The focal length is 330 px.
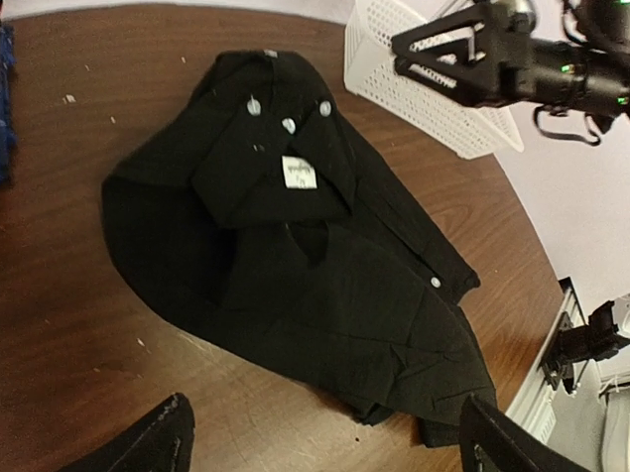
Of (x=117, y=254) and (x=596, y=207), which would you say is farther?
(x=596, y=207)

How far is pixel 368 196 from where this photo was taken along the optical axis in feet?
1.22

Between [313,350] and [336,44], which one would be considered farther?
[336,44]

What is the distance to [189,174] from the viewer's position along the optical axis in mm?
232

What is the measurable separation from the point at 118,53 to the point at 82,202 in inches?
7.55

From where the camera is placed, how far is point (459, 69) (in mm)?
192

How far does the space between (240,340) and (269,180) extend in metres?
0.13

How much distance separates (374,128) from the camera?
1.472 feet

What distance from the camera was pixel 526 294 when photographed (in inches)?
19.51

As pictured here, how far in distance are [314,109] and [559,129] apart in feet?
2.03

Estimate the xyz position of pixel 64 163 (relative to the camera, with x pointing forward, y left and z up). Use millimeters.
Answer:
(222, 210, 62)

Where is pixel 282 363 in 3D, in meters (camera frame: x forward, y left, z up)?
(0.247, 0.026, -0.099)

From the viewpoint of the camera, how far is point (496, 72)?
0.18m

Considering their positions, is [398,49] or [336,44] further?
[336,44]

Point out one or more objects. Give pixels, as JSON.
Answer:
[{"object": "white mesh basket", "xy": [422, 90]}]

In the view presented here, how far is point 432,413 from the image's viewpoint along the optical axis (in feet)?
0.80

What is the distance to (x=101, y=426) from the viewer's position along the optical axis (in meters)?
0.17

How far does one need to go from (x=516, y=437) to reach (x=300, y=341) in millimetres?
213
